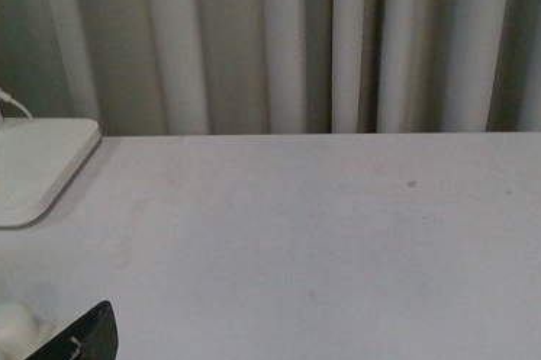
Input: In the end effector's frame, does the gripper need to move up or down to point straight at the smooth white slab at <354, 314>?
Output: down
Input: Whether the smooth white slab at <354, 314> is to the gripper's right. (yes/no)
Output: yes
